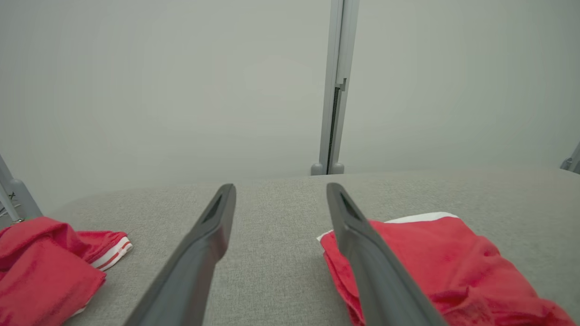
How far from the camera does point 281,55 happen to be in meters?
0.62

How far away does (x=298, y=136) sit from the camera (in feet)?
2.37

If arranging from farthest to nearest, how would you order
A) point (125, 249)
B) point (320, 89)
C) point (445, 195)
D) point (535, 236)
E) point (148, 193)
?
point (320, 89), point (148, 193), point (445, 195), point (535, 236), point (125, 249)

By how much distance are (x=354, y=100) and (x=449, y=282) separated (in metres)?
0.60

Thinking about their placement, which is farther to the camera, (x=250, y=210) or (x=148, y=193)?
(x=148, y=193)

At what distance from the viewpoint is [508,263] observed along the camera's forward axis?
20.4 cm

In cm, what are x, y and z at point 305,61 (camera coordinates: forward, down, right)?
(63.1, -27.4, 4.2)

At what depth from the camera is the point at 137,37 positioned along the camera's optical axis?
1.826 ft

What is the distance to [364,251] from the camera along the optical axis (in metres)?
0.07

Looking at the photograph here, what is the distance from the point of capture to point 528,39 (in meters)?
0.66

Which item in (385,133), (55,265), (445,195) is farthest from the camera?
(385,133)

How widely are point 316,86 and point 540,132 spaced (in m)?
0.85

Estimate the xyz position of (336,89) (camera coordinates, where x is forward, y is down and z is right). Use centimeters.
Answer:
(69.1, -21.6, 13.8)

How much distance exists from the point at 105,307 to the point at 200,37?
59.0cm

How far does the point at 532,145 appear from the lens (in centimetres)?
82.5

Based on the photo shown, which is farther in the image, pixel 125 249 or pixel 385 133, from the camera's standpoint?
pixel 385 133

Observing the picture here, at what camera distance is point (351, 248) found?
0.255ft

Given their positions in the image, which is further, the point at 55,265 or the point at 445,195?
the point at 445,195

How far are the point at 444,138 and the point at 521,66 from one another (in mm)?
302

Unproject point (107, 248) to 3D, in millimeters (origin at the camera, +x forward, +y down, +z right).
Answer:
(234, 92, -197)

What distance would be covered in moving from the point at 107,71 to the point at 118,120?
129 millimetres

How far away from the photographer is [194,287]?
0.06 m

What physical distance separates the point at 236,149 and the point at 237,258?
50.5 centimetres
